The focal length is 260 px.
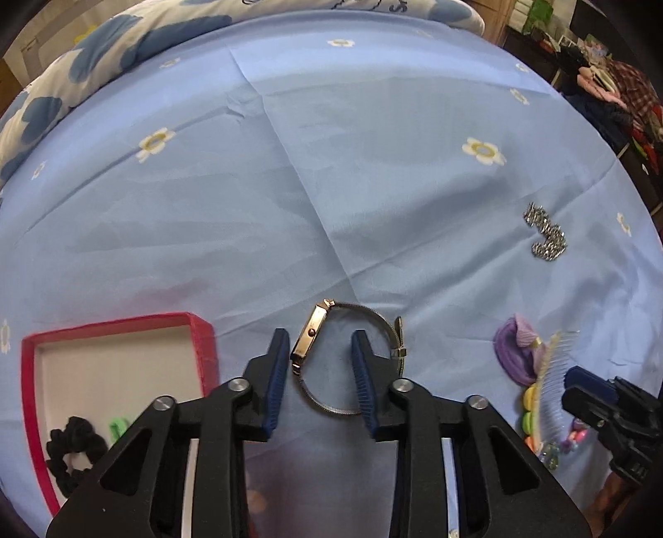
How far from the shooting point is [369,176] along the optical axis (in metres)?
0.17

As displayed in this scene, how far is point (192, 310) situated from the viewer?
0.14 metres

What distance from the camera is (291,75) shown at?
0.24m

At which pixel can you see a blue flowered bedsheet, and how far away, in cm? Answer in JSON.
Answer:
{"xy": [373, 165], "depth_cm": 17.9}

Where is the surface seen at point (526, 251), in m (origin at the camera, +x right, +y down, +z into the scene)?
(0.167, -0.017, 0.157)

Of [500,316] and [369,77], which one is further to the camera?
[369,77]

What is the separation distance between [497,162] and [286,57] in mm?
310

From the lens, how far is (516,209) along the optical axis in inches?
6.77

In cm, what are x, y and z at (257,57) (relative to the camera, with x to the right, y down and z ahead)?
(-9.2, -31.9, 27.1)

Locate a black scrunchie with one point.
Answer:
(74,447)

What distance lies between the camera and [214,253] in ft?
0.50

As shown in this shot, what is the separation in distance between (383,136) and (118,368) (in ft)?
0.89

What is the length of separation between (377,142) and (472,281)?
0.13 metres

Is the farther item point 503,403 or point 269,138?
point 269,138

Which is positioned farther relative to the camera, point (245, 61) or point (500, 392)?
point (245, 61)

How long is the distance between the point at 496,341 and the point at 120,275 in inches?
10.34

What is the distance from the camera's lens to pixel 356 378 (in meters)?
0.11

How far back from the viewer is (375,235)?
6.14 inches

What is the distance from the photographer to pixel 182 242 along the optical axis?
15.6cm

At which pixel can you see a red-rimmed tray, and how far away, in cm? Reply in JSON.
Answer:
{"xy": [203, 343], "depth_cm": 11.4}

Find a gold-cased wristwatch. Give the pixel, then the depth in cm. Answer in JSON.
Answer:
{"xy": [310, 339], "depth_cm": 11.8}
